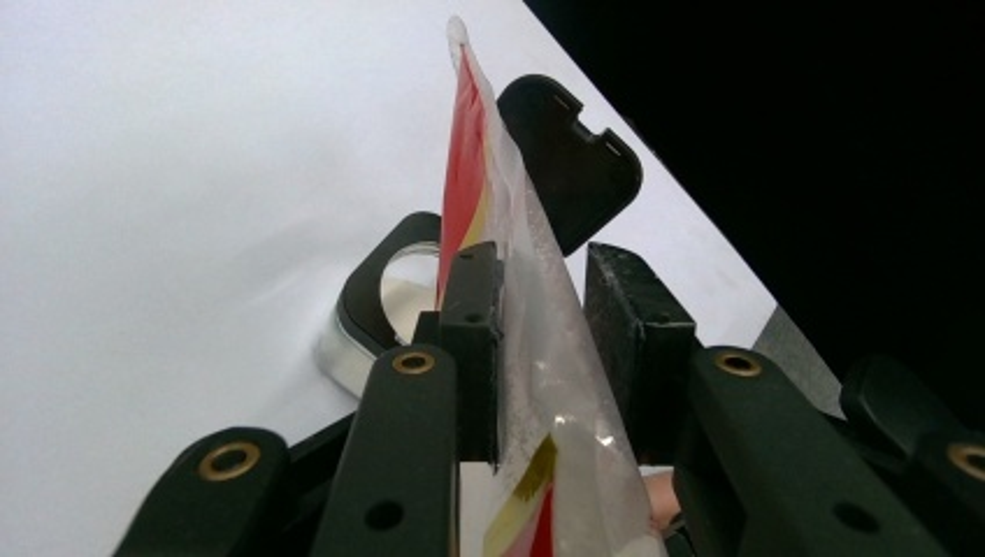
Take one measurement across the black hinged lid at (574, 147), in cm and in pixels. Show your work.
Actual span: about 6.9 cm
Edge pixels: (543, 75), (607, 222)
Span in pixels = sqrt((607 - 543)^2 + (222 - 75)^2) = 160 px
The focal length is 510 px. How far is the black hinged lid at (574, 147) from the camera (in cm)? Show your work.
Depth = focal length * actual span / span in pixels = 510 * 6.9 / 160 = 22.0 cm
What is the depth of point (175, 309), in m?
0.255
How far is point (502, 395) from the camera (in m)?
0.086
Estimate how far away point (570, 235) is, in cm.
23.8
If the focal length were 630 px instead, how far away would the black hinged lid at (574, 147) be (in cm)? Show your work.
Depth = focal length * actual span / span in pixels = 630 * 6.9 / 160 = 27.2 cm
